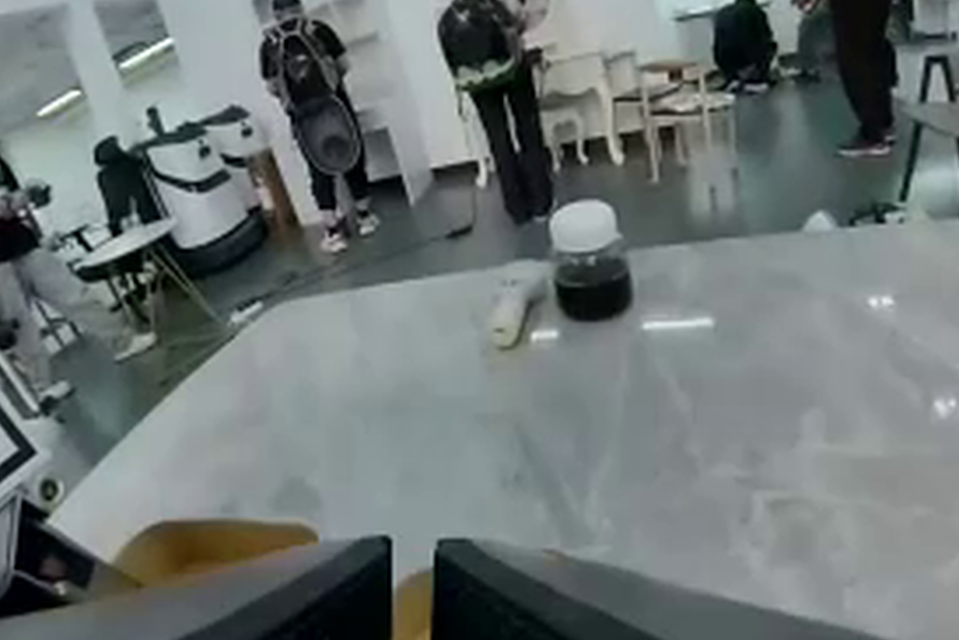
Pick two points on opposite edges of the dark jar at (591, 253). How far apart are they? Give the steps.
Real span ≈ 11.8 cm
Endpoints: (591, 201), (591, 320)
Apparent span = 320 - 201 = 119 px
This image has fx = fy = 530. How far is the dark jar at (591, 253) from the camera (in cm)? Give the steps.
Depth = focal length * real span / apparent span = 530 * 11.8 / 119 = 52.6 cm
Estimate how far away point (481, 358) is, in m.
0.522
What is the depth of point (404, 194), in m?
4.078
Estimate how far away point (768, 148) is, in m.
2.819
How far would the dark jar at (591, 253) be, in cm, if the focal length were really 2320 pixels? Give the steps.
Depth = focal length * real span / apparent span = 2320 * 11.8 / 119 = 230.1 cm
